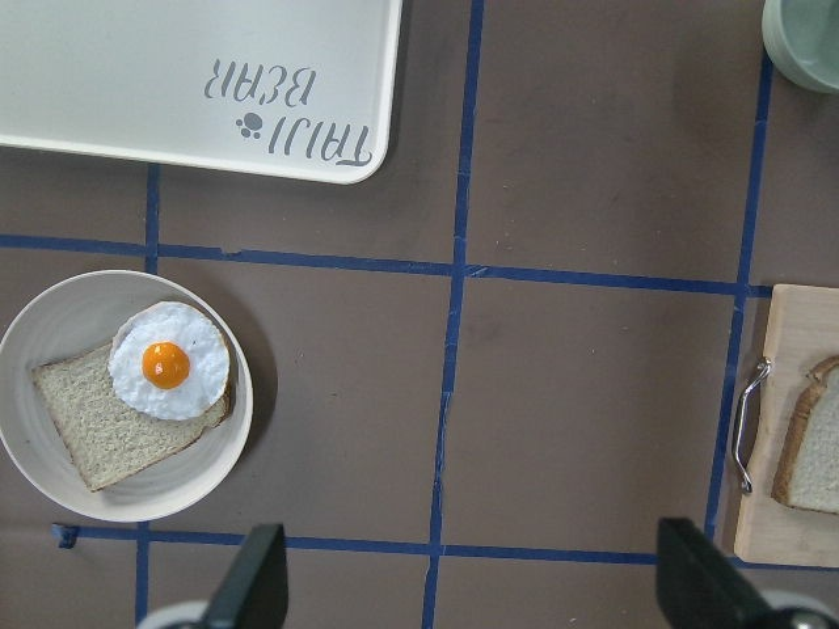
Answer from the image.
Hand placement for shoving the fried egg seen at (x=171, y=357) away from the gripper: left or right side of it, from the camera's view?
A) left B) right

B

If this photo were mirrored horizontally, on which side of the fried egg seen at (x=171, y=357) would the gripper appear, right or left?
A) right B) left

B

